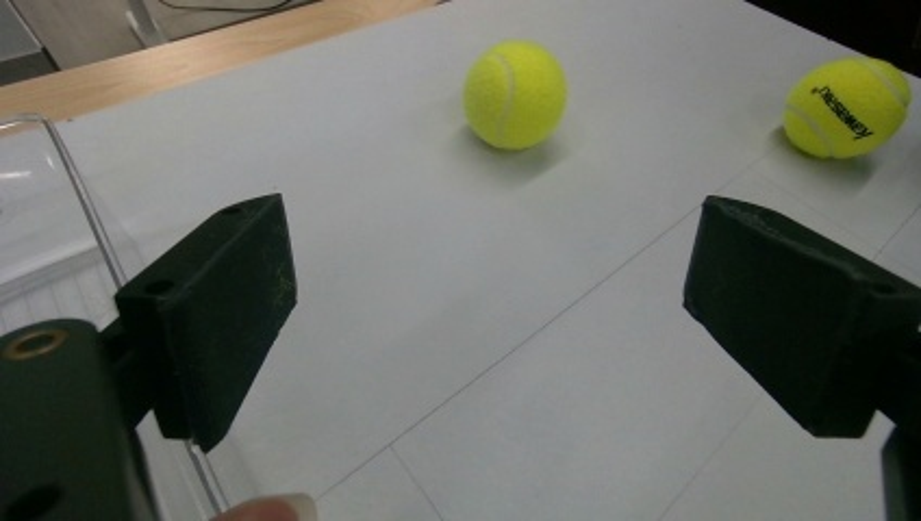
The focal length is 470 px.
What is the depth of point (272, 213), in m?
0.09
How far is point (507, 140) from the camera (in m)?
0.29
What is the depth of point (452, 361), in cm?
22.4
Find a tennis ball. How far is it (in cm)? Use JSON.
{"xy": [515, 81], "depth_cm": 27.2}
